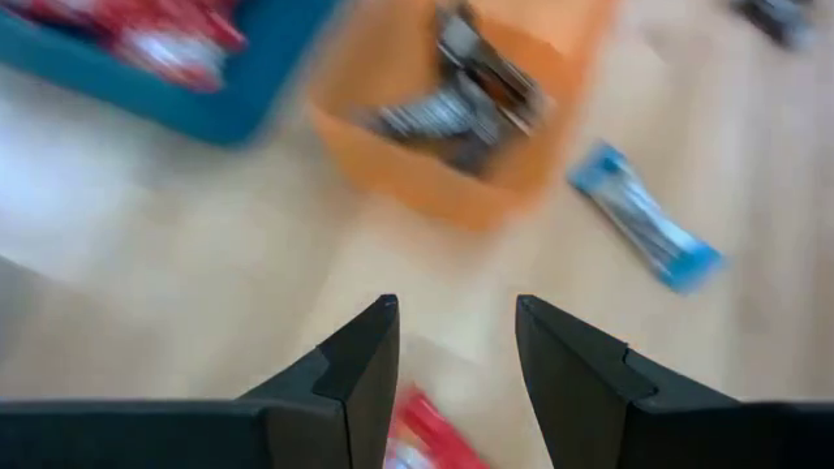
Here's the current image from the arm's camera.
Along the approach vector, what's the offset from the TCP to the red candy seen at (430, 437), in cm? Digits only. 6.4
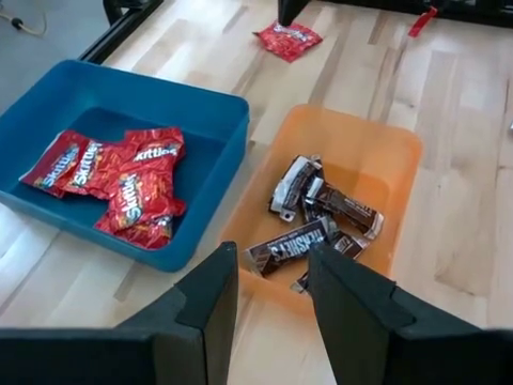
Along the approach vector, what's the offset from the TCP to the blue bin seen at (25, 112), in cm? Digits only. 30.3
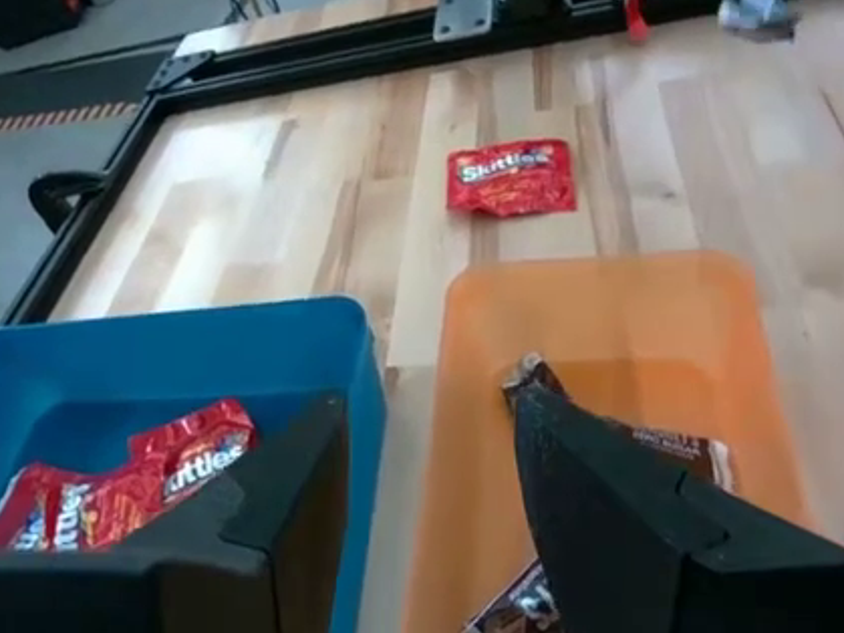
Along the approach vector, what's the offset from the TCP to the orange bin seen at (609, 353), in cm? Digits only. 20.7
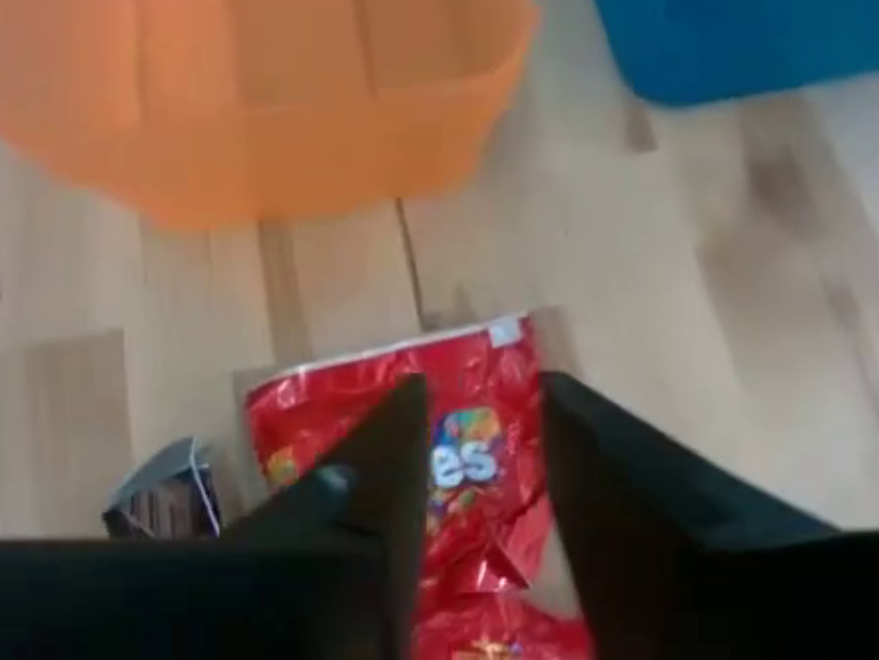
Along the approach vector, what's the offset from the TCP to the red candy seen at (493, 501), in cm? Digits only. 4.6
